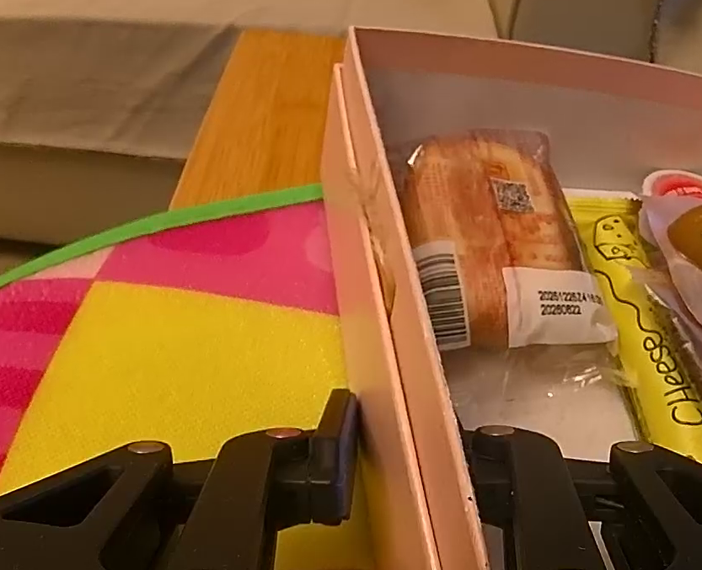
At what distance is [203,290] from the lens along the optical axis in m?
0.199

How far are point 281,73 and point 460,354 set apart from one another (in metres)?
0.212

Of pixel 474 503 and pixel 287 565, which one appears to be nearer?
pixel 474 503

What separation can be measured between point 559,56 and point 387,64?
67 millimetres

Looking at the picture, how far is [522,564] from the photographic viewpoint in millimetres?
65

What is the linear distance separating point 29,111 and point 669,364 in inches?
28.15

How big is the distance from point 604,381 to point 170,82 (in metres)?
0.586

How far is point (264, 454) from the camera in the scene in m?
0.093

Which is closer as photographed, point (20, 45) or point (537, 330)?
point (537, 330)

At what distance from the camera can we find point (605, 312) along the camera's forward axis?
17.7 centimetres

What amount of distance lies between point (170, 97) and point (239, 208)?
1.543ft

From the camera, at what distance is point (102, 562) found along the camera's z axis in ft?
0.209

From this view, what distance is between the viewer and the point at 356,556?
0.139 meters

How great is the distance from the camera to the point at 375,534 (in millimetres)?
134

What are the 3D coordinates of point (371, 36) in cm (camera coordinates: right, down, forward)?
(0.6, -8.5, 20.4)

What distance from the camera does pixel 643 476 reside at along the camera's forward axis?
7.8 cm

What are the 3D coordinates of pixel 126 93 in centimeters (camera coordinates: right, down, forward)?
(-24.8, -20.8, 64.1)

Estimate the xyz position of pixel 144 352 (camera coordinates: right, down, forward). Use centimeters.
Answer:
(-6.1, 2.0, 17.9)

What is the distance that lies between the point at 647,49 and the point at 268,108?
507 mm

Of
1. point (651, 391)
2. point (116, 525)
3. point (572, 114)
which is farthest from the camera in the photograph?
point (572, 114)

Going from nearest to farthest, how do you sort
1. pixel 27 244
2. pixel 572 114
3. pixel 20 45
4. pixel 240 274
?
pixel 240 274, pixel 572 114, pixel 20 45, pixel 27 244

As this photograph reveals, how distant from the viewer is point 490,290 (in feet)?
0.575

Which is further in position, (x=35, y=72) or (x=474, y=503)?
(x=35, y=72)
